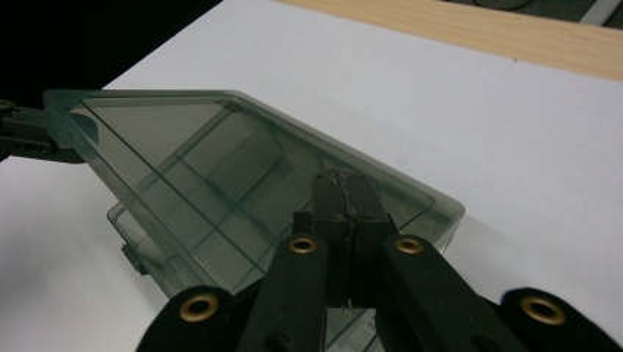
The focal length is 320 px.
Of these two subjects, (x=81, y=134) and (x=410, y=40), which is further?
(x=410, y=40)

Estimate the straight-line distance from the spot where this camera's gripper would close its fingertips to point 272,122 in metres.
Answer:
0.14

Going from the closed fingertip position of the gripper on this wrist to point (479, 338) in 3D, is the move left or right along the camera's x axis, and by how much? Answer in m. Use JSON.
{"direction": "right", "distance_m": 0.017}

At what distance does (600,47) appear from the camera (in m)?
0.29

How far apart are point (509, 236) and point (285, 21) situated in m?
0.35

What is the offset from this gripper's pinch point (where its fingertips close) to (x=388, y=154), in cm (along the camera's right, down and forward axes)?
(5.3, -2.5, 13.9)

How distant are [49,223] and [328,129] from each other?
272 millimetres

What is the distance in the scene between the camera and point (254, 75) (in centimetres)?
35.2

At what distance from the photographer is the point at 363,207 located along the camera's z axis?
82 millimetres

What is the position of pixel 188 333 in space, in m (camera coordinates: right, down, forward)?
(-0.020, 0.026, 0.051)

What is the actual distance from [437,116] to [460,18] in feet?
0.58

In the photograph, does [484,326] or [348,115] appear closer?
[484,326]

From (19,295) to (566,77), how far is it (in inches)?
18.62

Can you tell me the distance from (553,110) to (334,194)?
0.787ft

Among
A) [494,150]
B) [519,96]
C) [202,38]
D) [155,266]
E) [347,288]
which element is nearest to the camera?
[347,288]

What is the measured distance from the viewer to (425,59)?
11.99 inches

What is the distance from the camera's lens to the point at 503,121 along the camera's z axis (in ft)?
0.80

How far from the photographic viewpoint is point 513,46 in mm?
316

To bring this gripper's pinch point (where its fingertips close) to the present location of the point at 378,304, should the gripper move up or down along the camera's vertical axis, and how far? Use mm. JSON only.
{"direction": "down", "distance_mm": 23}

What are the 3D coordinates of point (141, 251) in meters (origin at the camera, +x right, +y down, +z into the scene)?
(-0.111, 0.050, 0.208)

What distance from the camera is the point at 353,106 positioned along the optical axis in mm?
291

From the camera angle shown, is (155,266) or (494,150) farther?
(494,150)

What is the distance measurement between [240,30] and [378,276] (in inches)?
16.20

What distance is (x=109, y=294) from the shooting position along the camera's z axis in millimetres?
238

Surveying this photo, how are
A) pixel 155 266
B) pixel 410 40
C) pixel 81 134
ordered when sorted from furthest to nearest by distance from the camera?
pixel 410 40 > pixel 155 266 > pixel 81 134

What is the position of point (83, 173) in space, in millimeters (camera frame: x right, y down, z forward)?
(-231, -3, 322)

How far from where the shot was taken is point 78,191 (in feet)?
1.01
